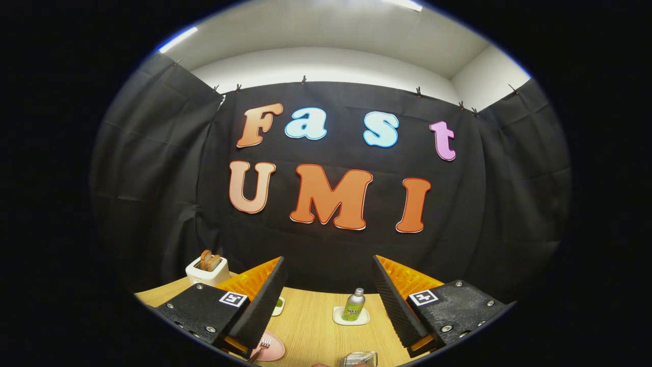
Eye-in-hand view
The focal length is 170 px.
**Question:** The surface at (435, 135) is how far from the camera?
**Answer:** approximately 75.9 centimetres

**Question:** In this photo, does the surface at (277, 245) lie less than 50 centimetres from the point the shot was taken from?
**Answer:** no

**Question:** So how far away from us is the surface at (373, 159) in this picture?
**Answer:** approximately 76.8 centimetres

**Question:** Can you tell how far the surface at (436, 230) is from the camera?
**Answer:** approximately 71.9 centimetres

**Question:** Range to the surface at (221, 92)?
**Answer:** approximately 96.2 centimetres

